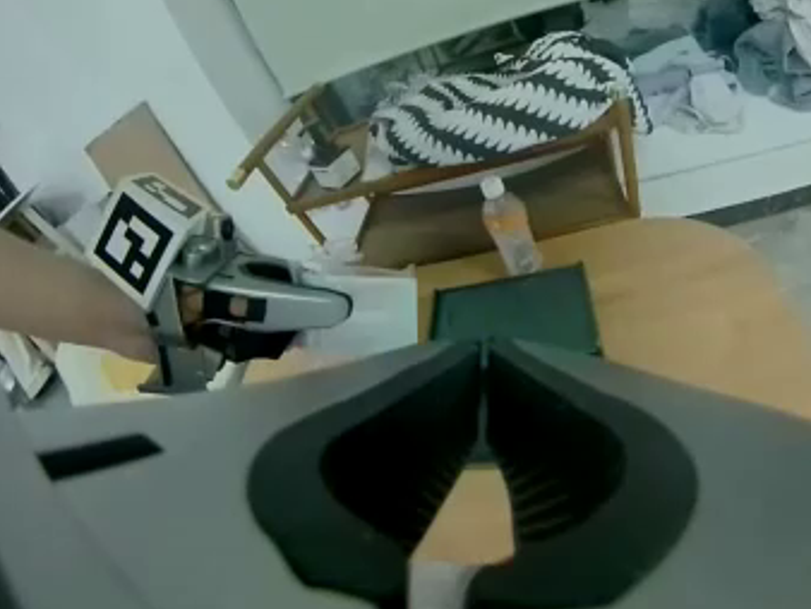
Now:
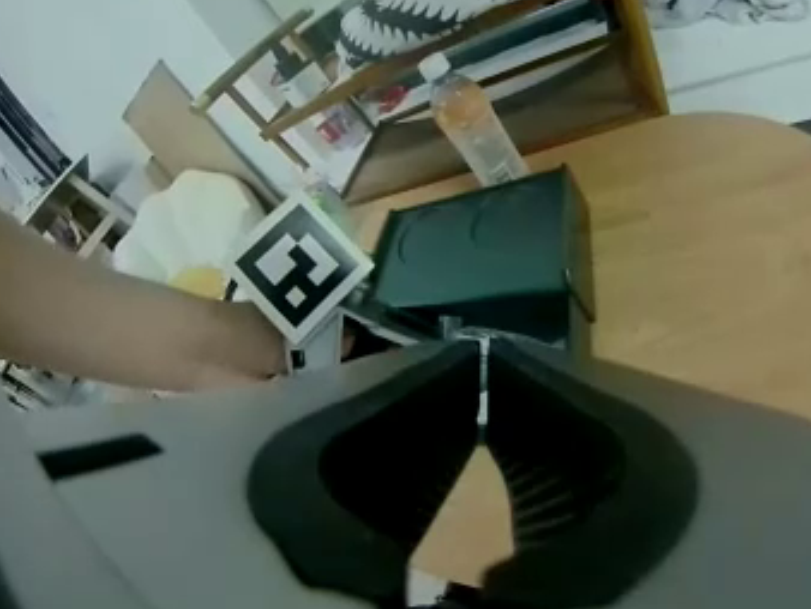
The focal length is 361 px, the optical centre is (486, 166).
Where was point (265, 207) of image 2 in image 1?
hidden
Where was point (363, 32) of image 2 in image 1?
[416, 140]
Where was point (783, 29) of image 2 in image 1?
[722, 139]
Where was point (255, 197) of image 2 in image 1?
hidden
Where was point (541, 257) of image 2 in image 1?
[575, 330]
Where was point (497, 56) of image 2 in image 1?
hidden
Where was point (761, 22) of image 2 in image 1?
[705, 133]
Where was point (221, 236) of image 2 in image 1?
hidden
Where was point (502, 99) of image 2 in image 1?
hidden
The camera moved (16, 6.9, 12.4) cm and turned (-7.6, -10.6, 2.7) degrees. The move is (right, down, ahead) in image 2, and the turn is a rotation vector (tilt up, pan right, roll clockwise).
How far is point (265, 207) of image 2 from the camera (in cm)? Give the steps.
Match in image 1: hidden, so can't triangulate
Estimated depth ≈ 132.9 cm
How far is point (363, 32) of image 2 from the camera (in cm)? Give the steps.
Match in image 1: (416, 140)
Lens distortion: too large to triangulate
Estimated depth ≈ 44.2 cm
